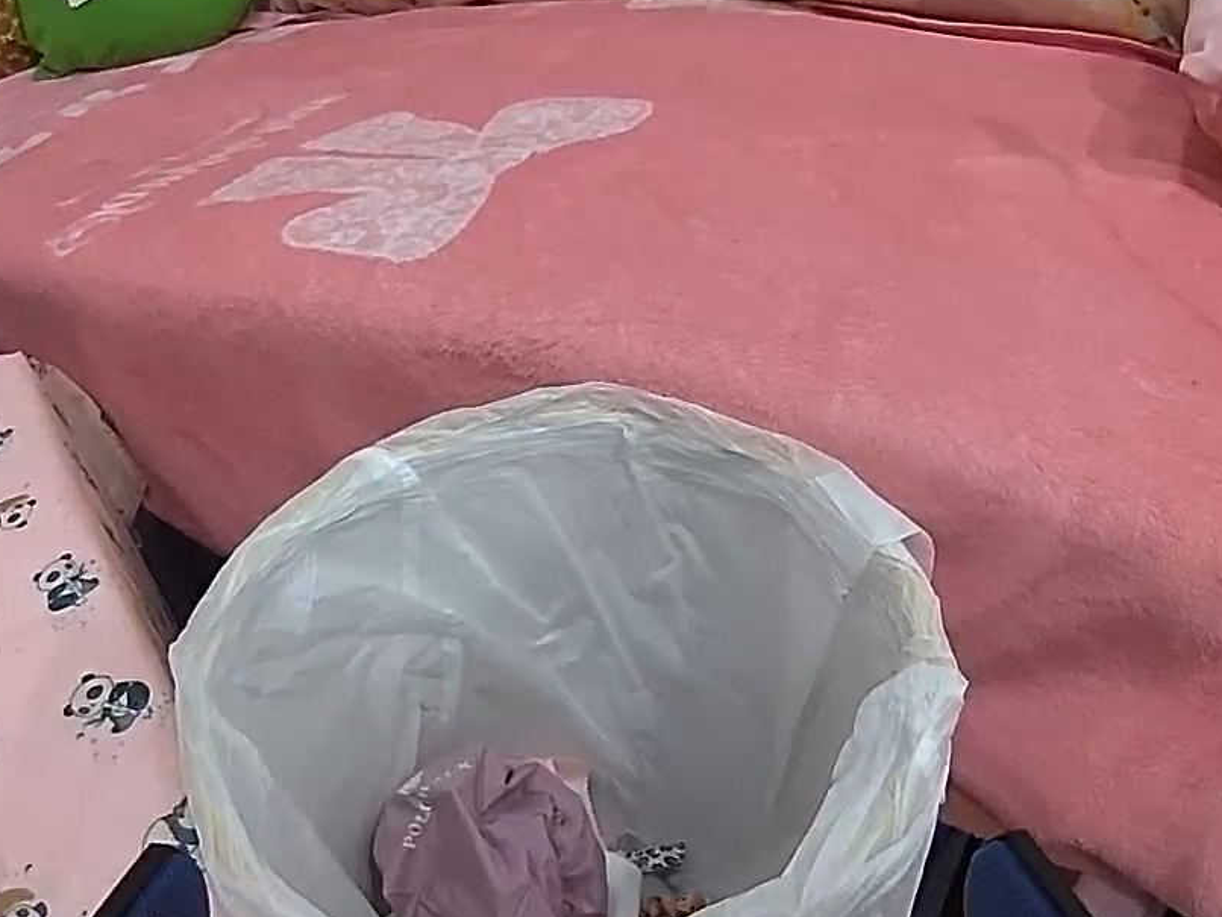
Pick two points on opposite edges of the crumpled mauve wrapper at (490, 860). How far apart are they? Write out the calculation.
True span ≈ 9.8 cm
Edge pixels: (373, 860), (605, 860)
Span in pixels = 605 − 373 = 232 px
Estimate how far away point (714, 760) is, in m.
0.442
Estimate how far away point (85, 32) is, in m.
0.940
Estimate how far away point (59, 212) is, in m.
0.549
